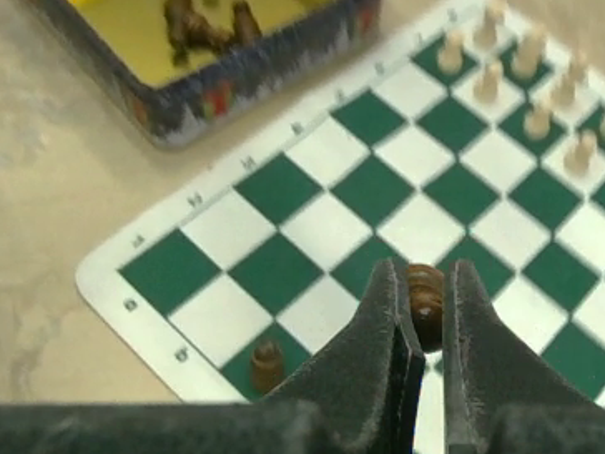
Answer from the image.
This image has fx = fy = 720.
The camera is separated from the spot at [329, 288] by 38.6 cm.
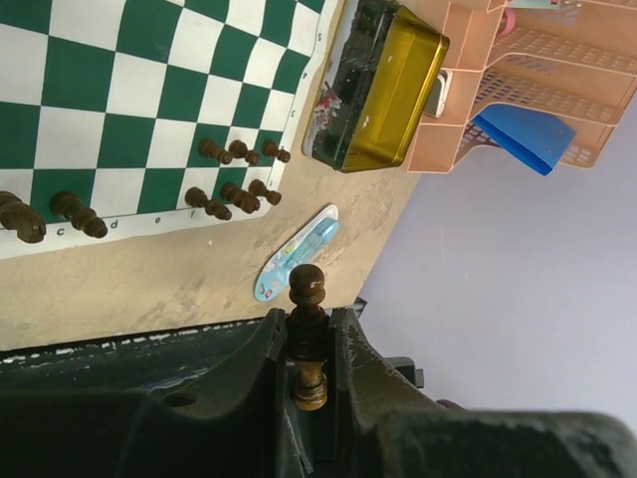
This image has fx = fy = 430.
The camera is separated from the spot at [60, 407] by 3.4 cm.
